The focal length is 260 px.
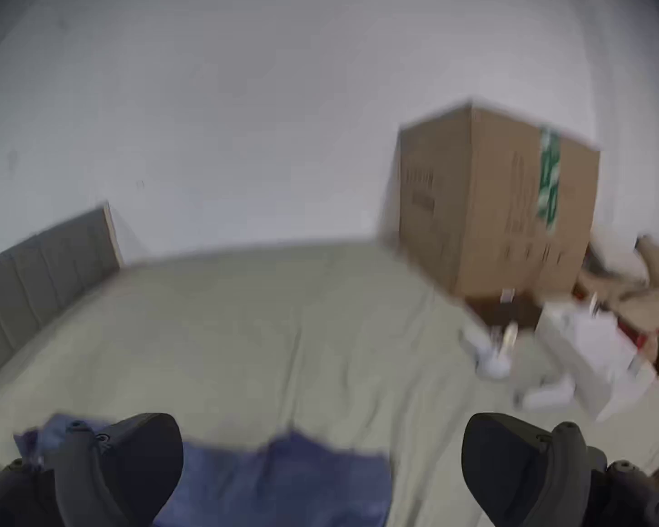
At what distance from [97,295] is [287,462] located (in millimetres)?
1302

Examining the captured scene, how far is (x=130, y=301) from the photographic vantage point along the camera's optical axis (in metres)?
0.889

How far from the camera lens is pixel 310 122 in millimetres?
1029

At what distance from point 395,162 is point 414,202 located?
0.934 ft

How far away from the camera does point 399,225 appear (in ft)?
3.640

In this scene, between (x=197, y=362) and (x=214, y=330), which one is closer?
(x=197, y=362)

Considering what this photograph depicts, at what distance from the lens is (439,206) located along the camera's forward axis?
2.272 feet

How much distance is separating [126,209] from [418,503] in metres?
1.600

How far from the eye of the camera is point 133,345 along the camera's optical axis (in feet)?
1.877

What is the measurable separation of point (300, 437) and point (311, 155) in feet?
3.426

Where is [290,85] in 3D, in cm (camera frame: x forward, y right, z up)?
(97.4, -16.2, 79.9)

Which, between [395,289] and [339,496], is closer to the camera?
[339,496]

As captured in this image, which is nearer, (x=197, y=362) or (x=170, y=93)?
(x=197, y=362)

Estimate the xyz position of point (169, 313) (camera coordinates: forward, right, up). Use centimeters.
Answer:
(76.7, -55.2, -15.9)

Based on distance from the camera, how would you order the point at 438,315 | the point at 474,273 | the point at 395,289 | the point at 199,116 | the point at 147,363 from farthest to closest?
1. the point at 199,116
2. the point at 395,289
3. the point at 438,315
4. the point at 474,273
5. the point at 147,363

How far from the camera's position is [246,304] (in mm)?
816

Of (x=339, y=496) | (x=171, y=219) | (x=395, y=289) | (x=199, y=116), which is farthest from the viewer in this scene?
(x=171, y=219)

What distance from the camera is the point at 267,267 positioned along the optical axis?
118.1 cm

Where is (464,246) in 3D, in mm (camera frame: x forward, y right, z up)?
(596, 338, 51)

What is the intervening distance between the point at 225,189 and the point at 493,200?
1048mm

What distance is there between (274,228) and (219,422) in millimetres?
912

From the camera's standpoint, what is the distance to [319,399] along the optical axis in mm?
417

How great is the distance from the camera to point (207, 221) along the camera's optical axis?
3.721 feet
